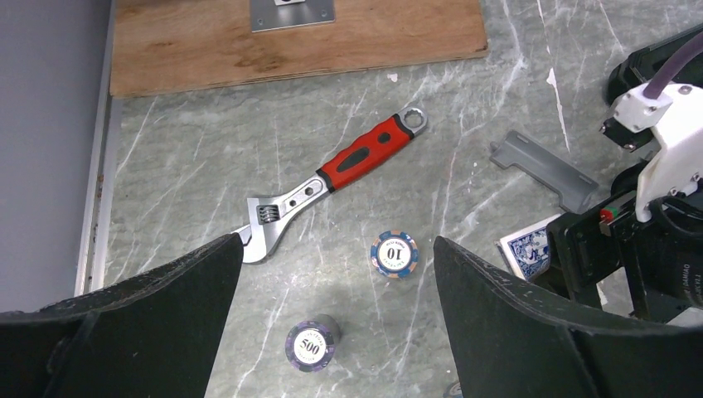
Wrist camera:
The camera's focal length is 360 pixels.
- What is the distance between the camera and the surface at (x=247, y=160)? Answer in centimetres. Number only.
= 39.9
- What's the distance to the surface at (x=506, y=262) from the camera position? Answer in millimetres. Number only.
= 357
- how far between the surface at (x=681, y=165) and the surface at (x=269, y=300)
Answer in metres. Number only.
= 0.339
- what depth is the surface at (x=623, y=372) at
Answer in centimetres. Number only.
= 5.0
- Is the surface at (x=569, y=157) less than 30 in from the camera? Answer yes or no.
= yes
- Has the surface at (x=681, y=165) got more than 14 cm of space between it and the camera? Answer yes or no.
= yes
